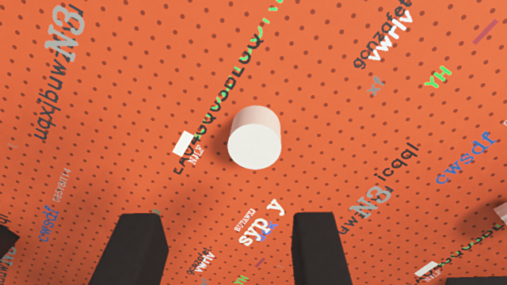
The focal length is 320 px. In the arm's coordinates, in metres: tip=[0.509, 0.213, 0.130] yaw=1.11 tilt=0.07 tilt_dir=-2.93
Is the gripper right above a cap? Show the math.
Cap: pixel (255, 138)
Going straight down, the gripper lands at: (242, 141)
Gap right in the image ≈ 0.006 m
Gap up in the image ≈ 0.002 m
Image right, in the arm's axes = (cos(yaw), sin(yaw)) = (cos(1.11), sin(1.11)) = (0.445, 0.896)
Image up, in the arm's axes = (-sin(yaw), cos(yaw)) = (-0.896, 0.445)
Move = gap right × image right + gap up × image up = 0.006 × (0.445, 0.896) + 0.002 × (-0.896, 0.445) = (0.001, 0.006) m
Target = tip + move = (0.509, 0.213) + (0.001, 0.006) = (0.510, 0.219) m
Distance to move = √(0.001² + 0.006²) = 0.006 m
Lined up (within 0.02 m)? 0.006 < 0.02, so yes
